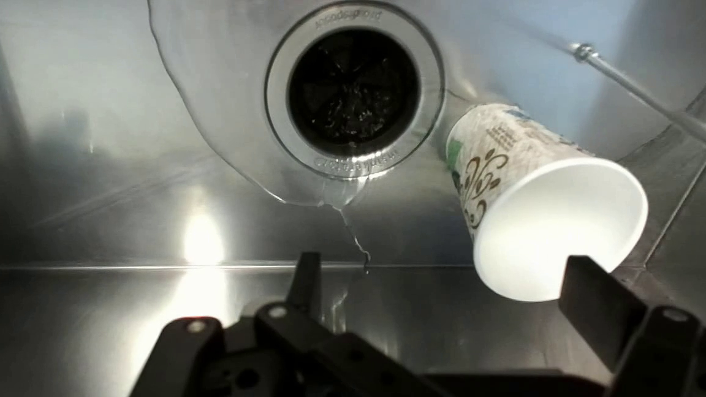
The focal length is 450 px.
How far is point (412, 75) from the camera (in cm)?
30.1
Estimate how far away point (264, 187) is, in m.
0.32
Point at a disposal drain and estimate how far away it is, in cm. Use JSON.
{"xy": [353, 87], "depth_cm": 30.6}
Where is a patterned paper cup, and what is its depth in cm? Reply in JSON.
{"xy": [552, 200], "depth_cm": 22.4}
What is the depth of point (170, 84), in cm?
27.6
